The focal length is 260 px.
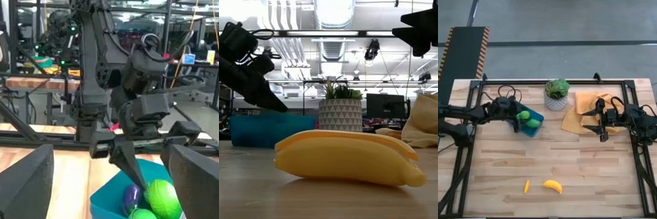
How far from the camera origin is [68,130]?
2.584ft

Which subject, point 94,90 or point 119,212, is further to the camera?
point 94,90

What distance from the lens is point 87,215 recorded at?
44.7cm

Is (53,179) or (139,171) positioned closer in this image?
(139,171)

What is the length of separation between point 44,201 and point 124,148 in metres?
0.317

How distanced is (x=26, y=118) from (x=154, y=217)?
1477 mm

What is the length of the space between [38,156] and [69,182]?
47.3 cm

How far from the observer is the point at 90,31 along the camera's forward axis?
0.634m

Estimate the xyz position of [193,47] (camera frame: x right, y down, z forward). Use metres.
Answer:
(1.228, -0.904, 3.896)

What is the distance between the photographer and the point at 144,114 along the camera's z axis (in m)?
0.407

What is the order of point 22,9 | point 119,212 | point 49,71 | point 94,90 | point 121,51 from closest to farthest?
point 119,212 < point 121,51 < point 94,90 < point 49,71 < point 22,9

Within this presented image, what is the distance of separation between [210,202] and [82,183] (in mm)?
485

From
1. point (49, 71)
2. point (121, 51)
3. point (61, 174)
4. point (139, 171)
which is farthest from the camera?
point (49, 71)

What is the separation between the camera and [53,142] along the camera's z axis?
69.0cm

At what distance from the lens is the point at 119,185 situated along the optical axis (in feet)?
1.532

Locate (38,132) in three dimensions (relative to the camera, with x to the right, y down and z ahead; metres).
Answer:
(-0.204, 0.066, 0.737)

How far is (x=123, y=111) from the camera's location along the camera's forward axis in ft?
1.491

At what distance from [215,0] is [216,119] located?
188.0 centimetres

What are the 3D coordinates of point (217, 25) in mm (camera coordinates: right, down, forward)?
(1711, -1334, 4227)

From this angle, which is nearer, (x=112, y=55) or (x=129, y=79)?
(x=129, y=79)

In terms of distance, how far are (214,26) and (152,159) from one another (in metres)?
4.088

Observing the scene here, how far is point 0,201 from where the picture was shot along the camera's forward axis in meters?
0.059

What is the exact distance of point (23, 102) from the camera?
1777 millimetres
